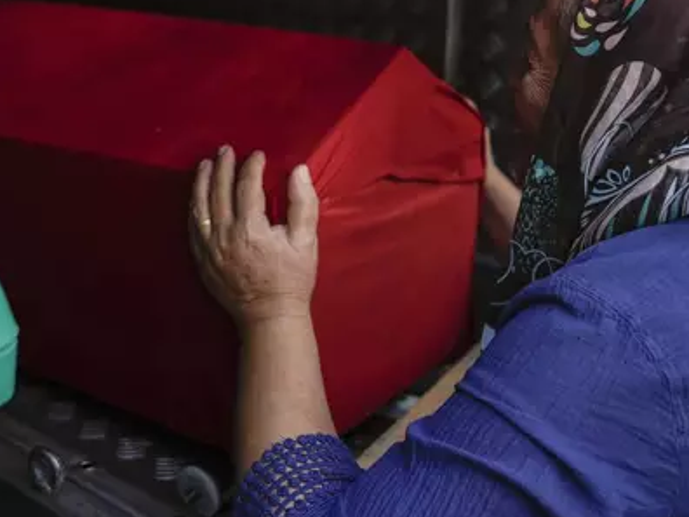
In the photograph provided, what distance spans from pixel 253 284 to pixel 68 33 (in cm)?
53

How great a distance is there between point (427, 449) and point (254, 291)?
29cm

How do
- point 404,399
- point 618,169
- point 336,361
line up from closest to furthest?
point 618,169 < point 336,361 < point 404,399

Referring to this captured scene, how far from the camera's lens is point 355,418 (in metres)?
1.21

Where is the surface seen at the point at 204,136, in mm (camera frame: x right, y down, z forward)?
(-156, -136, 1080)

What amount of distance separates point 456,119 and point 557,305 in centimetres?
49

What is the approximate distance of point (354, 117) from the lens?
1.05m

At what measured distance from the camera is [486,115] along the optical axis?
1.59 metres

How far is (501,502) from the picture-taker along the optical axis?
76 centimetres

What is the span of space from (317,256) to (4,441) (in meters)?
0.54

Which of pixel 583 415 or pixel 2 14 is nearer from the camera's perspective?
pixel 583 415

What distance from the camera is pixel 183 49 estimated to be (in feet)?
4.05

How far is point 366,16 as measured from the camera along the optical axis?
161 centimetres

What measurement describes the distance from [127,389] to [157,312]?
148mm

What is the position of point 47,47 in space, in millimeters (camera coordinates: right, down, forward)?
(-398, -282, 1297)

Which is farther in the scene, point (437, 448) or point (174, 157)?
point (174, 157)

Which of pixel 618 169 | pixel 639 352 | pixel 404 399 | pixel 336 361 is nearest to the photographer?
pixel 639 352

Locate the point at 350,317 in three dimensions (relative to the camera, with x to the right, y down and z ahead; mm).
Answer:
(7, 68, 1126)

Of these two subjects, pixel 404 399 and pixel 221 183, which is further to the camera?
pixel 404 399

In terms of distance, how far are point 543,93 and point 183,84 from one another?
432mm

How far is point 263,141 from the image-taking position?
41.3 inches

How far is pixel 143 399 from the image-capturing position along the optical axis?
1210 mm

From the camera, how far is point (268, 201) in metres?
1.02
